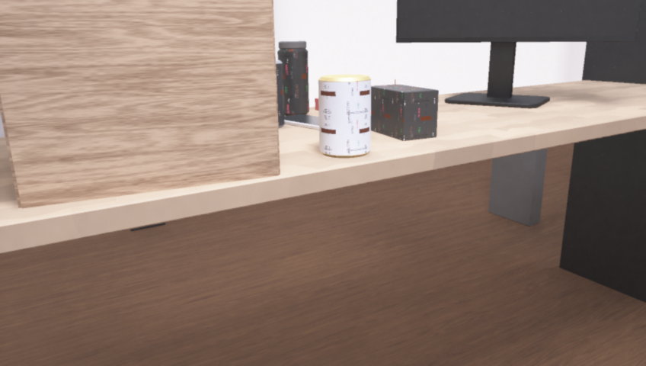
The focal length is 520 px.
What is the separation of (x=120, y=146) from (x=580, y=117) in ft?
2.840

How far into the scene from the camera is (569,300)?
5.708 ft

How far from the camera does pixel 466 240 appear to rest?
2.250m

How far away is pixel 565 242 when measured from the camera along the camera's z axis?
1937mm

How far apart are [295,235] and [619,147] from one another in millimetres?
1326

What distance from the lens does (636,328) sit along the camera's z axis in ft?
5.148

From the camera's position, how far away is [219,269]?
2011 mm

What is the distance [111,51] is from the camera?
20.75 inches

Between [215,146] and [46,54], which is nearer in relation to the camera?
[46,54]

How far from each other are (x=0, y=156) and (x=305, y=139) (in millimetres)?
459

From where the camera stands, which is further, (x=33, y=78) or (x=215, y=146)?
(x=215, y=146)

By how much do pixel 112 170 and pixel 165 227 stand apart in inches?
78.39

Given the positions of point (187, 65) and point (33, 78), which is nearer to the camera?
point (33, 78)

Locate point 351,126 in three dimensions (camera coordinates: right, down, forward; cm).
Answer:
(3.9, -7.7, 70.5)

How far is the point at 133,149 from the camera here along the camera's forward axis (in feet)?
1.835

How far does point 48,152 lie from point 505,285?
1665 mm

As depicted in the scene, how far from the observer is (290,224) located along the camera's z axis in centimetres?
247.5

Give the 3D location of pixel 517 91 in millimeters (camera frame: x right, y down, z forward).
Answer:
(554, -259, 1468)

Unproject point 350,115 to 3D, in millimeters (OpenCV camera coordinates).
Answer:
(38, -92, 700)

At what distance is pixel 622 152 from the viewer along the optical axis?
1.703 m

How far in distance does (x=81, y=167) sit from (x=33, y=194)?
2.12 inches
